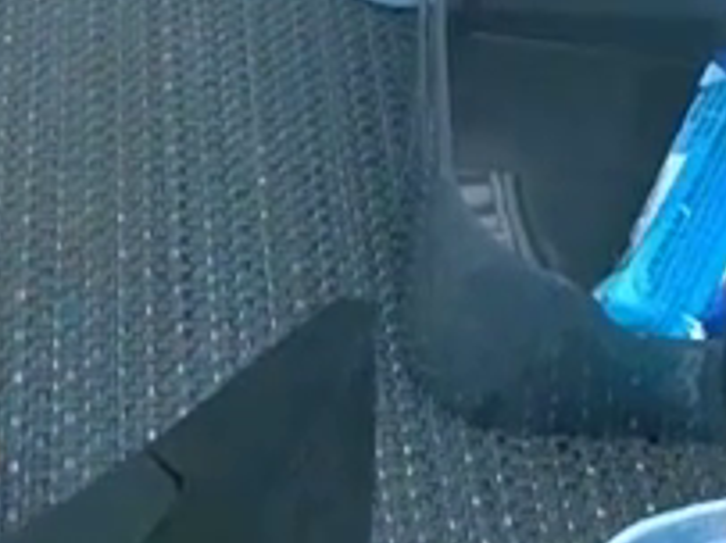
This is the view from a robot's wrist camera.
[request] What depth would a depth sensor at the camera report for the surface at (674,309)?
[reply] 27.7 cm, roughly.
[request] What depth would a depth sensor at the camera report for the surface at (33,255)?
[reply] 28.9 cm, roughly.
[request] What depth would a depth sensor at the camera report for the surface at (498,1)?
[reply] 33.6 cm, roughly.
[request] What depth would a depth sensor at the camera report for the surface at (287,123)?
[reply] 32.2 cm, roughly.
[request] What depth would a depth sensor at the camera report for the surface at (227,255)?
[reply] 29.8 cm, roughly.
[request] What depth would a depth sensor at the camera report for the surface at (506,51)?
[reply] 34.5 cm, roughly.
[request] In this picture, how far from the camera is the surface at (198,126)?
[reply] It's 31.7 cm away.
